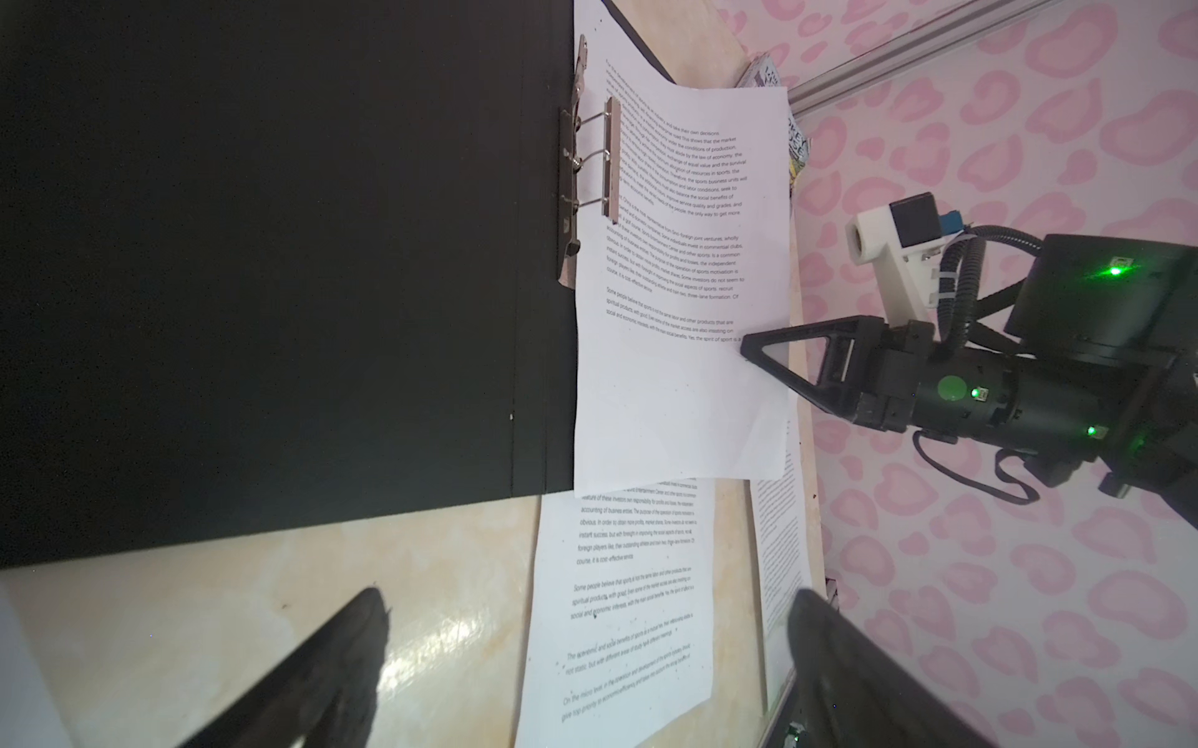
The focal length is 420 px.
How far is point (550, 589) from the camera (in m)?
0.212
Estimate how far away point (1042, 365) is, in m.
0.259
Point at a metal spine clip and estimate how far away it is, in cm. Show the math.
Location: (568, 172)
Opposite edges: (561, 154), (620, 155)
Size in pixels = √((620 - 561)² + (155 - 154)²) = 59 px
Physical size ≈ 3.3 cm
Depth = focal length × physical size / size in pixels = 420 × 3.3 / 59 = 23.5 cm
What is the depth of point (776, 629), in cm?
45.6
